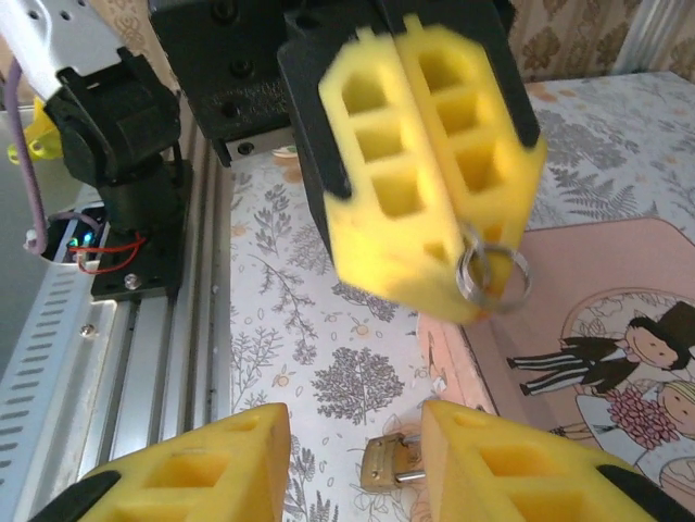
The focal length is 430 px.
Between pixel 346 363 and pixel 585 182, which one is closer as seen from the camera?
pixel 346 363

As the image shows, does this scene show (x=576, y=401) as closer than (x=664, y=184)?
Yes

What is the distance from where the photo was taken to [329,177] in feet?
0.289

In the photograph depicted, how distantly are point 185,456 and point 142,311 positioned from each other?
0.311m

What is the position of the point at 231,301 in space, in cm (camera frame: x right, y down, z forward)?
(-9.9, 3.4, 35.2)

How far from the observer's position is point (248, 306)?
1.145 feet

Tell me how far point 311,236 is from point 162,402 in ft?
0.626

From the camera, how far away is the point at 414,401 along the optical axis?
0.290 metres

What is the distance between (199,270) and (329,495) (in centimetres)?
22.5

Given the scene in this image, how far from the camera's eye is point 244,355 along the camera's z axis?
316mm

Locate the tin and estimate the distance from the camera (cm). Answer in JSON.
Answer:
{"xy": [588, 261], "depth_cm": 26.4}

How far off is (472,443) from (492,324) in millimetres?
171

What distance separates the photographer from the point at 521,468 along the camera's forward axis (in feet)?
0.241

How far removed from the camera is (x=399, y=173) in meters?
0.089

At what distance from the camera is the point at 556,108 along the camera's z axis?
1.956ft

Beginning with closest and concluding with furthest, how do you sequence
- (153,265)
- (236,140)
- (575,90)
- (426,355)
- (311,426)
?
(236,140) → (311,426) → (426,355) → (153,265) → (575,90)

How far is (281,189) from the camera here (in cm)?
46.0

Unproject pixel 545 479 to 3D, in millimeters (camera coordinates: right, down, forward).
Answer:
(28, 31, 60)
